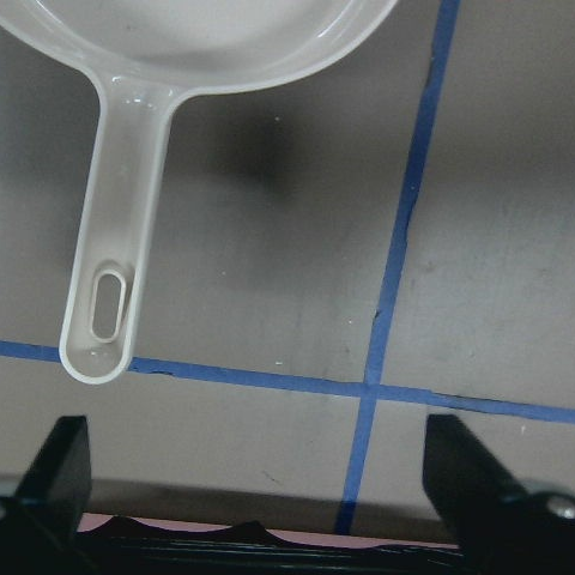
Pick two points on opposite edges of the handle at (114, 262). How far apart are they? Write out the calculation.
Actual span: about 13.3 cm
Edges: (99, 383), (139, 80)
Span in pixels = sqrt((139 - 99)^2 + (383 - 80)^2) = 306 px
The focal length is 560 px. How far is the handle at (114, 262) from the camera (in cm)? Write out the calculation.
Distance = focal length * actual span / span in pixels = 560 * 13.3 / 306 = 24.3 cm
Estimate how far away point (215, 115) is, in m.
0.297
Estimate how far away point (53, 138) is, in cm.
30.1
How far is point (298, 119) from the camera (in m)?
0.297
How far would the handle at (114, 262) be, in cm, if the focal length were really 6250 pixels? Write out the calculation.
Distance = focal length * actual span / span in pixels = 6250 * 13.3 / 306 = 271.7 cm
